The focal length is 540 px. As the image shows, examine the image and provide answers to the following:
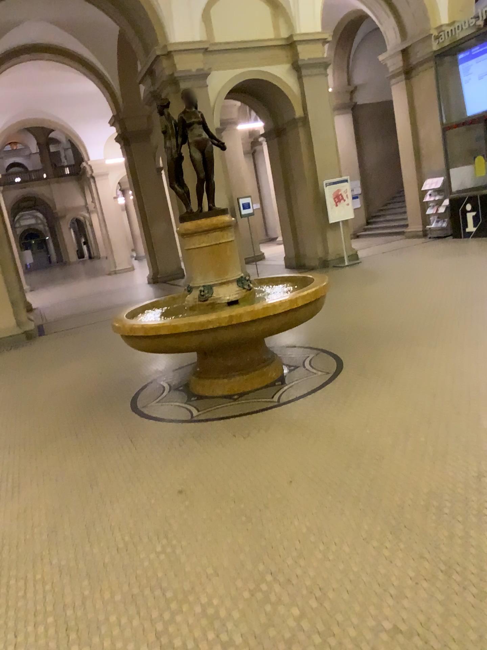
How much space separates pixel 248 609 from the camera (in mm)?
2062

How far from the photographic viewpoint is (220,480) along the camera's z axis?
3113mm

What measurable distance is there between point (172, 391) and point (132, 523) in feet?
6.67

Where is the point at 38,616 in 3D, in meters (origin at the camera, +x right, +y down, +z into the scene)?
(-0.85, 1.24, 2.23)

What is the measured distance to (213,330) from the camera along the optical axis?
12.9 ft

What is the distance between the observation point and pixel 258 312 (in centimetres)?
407

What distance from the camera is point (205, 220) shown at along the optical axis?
14.9 ft

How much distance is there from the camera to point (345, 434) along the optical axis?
11.2 ft

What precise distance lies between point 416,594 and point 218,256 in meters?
3.16

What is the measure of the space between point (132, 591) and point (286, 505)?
84 cm

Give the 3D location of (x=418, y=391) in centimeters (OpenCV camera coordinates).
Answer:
(127, 53, 388)

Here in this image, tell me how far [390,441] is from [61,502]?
1.99m

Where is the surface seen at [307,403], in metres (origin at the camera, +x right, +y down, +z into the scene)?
(0.49, 0.65, 4.07)

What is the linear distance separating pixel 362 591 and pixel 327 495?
2.36ft

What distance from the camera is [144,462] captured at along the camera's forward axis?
11.6 ft

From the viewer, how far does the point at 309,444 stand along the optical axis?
133 inches

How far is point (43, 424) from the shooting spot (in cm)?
466

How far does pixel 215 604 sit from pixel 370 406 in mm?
2005
